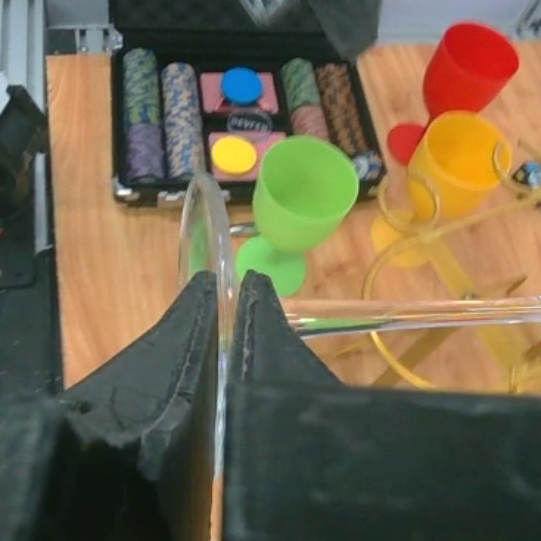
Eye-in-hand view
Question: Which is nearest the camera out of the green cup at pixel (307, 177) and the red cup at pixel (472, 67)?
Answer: The green cup.

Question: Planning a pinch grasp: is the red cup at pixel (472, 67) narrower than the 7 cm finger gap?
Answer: No.

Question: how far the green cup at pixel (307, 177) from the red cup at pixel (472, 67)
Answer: 24.6 cm.

